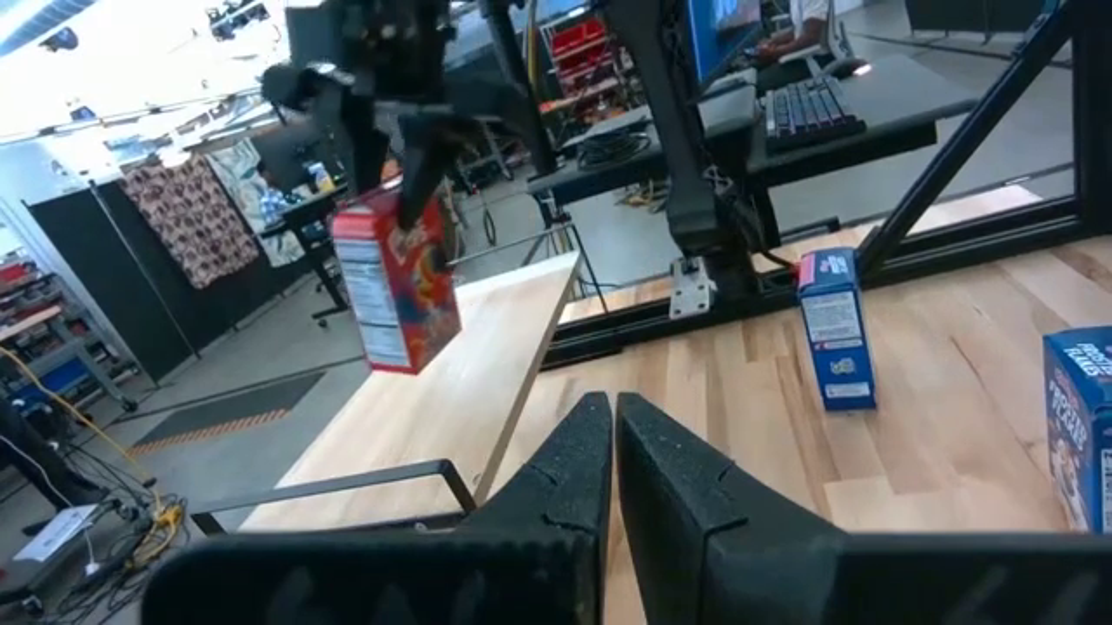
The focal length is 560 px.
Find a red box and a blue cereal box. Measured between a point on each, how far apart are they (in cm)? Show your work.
Red box: at (395, 269), depth ≈ 38.5 cm
Blue cereal box: at (1074, 348), depth ≈ 28.7 cm
Difference across the image ≈ 38.2 cm
Depth difference = 38.5 - 28.7 = 9.8 cm
Total distance = √(difference across the image² + depth difference²) = √(38.2² + 9.8²) = 39.4 cm
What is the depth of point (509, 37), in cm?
108.0
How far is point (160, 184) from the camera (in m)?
4.884
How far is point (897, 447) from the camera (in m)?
0.428
